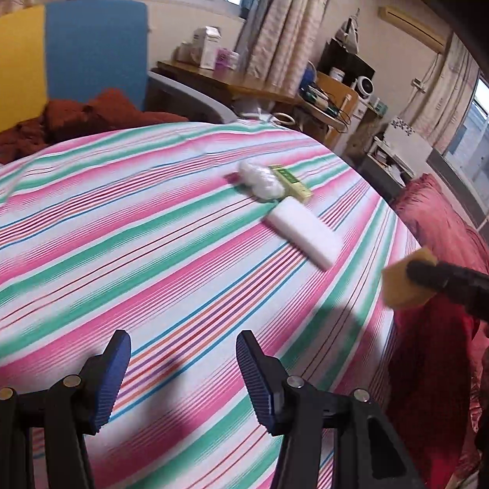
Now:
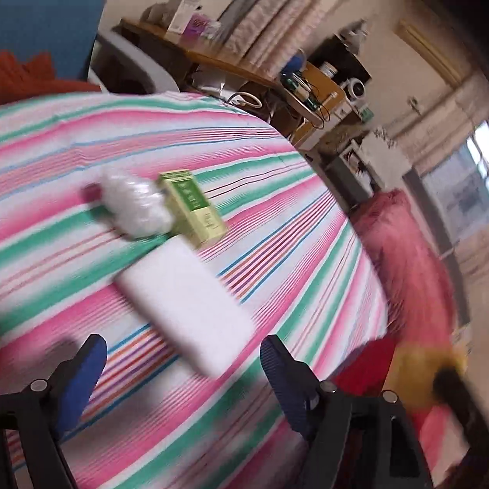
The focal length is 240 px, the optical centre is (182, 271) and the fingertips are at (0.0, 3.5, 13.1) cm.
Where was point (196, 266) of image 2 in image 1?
[305, 210]
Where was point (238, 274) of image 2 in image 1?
[326, 218]
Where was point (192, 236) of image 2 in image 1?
[297, 196]
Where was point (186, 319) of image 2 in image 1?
[310, 235]
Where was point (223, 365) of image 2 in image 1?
[333, 260]
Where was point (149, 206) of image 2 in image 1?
[272, 180]
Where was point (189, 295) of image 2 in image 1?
[307, 223]
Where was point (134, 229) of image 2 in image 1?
[265, 194]
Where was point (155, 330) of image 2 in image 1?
[292, 245]
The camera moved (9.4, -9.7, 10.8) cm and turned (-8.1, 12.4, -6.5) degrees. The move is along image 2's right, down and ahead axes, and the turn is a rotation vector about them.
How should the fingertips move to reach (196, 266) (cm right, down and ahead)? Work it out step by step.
Same point in image 1: (305, 210)
Lens distortion: too large to triangulate
Estimated depth ≈ 17.5 cm
Right of the camera = (x - centre x) * depth / focal length = (196 - 182) * 17.5 / 240 = 1.0 cm
Down from the camera = (y - centre y) * depth / focal length = (266 - 271) * 17.5 / 240 = -0.4 cm
Offset = (right, down, depth) - fingertips = (1.0, -0.4, 17.5) - (0.0, 3.5, 13.1) = (1.0, -3.9, 4.4) cm
Between the fingers? no
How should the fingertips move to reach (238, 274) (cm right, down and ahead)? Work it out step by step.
Same point in image 1: (326, 218)
Lens distortion: too large to triangulate
Estimated depth ≈ 21.5 cm
Right of the camera = (x - centre x) * depth / focal length = (238 - 182) * 21.5 / 240 = 5.0 cm
Down from the camera = (y - centre y) * depth / focal length = (274 - 271) * 21.5 / 240 = 0.3 cm
Offset = (right, down, depth) - fingertips = (5.0, 0.3, 21.5) - (0.0, 3.5, 13.1) = (5.0, -3.2, 8.4) cm
Between the fingers? no
